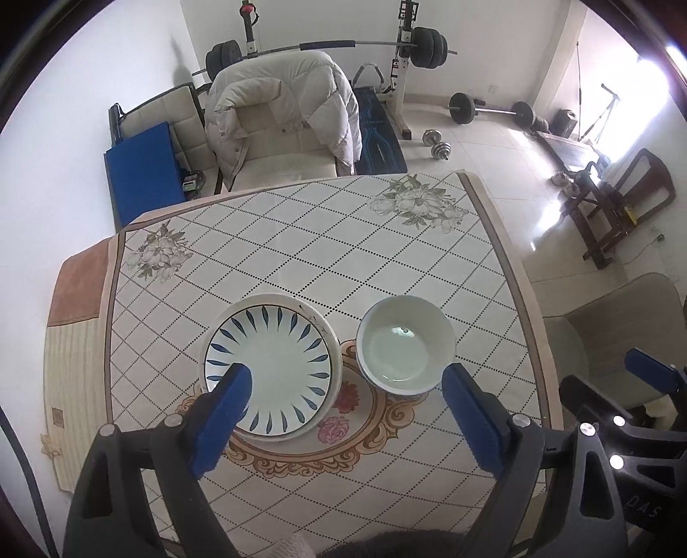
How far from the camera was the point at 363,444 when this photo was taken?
1.052ft

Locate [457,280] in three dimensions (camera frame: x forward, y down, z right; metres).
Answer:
(0.410, -0.019, 0.185)

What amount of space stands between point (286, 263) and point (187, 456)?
0.379m

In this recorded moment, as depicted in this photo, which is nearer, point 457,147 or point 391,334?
point 391,334

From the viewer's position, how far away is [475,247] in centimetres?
43.3

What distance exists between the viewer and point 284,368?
342mm

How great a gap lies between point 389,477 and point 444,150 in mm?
1709

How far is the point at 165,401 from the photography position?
0.335 metres

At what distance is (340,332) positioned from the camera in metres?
0.381

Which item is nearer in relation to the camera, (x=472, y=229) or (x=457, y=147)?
(x=472, y=229)

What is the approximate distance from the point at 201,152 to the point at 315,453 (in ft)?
3.662

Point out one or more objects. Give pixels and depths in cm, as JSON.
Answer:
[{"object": "tablecloth", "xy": [301, 241], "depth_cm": 43.9}, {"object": "stacked plates", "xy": [269, 365], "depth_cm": 34.4}]

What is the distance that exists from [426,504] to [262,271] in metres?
0.452

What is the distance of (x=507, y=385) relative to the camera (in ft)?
1.123

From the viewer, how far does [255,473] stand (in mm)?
300

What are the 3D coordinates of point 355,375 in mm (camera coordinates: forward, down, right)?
(357, 118, 14)

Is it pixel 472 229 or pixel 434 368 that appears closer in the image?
pixel 434 368

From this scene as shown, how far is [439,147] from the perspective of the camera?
142.1 cm
